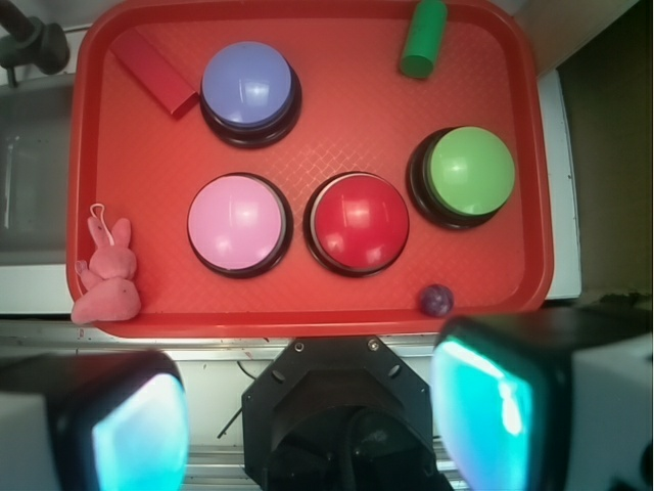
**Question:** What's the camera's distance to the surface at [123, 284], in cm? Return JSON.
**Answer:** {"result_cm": 25.8}

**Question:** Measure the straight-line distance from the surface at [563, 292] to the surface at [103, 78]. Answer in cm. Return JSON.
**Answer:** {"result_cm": 45.9}

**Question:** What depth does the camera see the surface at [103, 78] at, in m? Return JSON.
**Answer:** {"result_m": 0.287}

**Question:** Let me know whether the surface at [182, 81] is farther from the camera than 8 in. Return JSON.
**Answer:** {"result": true}

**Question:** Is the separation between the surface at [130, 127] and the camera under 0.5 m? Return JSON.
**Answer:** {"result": true}

